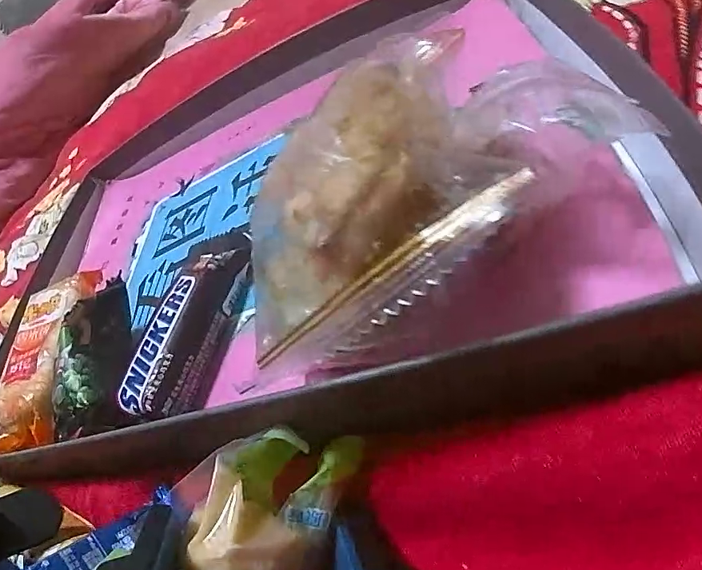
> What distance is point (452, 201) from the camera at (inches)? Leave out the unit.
3.2
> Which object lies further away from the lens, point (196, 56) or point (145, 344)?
point (196, 56)
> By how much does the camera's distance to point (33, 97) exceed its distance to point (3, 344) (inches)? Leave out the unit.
16.2
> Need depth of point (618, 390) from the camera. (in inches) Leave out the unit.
3.4
